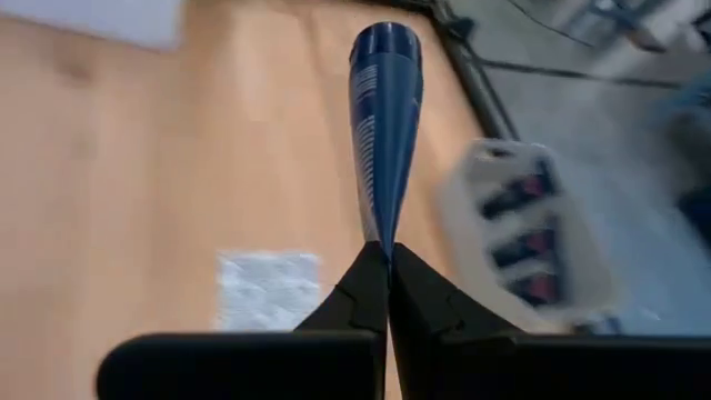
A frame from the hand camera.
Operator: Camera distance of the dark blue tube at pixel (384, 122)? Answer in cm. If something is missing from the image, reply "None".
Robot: 11.9 centimetres
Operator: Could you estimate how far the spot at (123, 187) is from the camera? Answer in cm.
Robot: 31.9 centimetres
